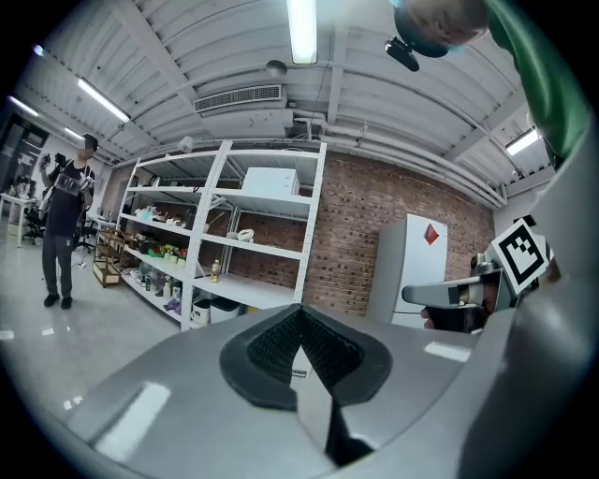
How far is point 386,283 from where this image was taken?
1194 millimetres

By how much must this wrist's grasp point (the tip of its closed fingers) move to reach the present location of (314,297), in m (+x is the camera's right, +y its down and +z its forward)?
(0.167, 0.678, 1.454)

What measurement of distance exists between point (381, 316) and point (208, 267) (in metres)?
2.070

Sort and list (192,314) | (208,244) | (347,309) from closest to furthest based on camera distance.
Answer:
(192,314)
(347,309)
(208,244)

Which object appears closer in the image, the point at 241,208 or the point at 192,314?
the point at 192,314

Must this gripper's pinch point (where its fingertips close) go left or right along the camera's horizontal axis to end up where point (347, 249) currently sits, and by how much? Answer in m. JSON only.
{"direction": "right", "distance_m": 0.569}

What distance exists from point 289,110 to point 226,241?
156.1 centimetres

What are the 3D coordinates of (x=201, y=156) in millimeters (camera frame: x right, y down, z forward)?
(-1045, -851, 1221)

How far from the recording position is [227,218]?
174.7 cm

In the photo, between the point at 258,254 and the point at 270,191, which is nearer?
the point at 270,191

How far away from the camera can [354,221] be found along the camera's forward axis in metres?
1.652

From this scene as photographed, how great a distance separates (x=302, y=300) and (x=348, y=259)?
0.726 metres

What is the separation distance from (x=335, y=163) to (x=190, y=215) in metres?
1.835

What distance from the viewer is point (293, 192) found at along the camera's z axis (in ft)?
3.840

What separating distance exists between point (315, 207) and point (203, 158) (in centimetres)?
136.5

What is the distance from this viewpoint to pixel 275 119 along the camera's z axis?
4.663 ft

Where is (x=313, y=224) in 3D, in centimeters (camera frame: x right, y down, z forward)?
(10.1, -7.7, 100.6)

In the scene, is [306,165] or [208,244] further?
[208,244]

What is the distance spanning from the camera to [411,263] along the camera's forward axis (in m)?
0.968

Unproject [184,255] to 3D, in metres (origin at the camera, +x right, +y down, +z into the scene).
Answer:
(-1.283, 0.229, 1.325)

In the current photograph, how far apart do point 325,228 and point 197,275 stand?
1.467 m

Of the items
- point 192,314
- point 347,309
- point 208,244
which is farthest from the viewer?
point 208,244

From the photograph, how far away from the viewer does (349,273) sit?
1573 millimetres

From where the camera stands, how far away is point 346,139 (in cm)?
150.0

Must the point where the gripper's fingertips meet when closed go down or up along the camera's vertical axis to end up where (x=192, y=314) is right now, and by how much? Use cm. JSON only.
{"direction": "down", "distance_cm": 65.8}

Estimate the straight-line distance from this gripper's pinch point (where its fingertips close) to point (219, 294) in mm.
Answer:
1172

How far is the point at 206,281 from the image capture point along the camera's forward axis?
109.7 centimetres
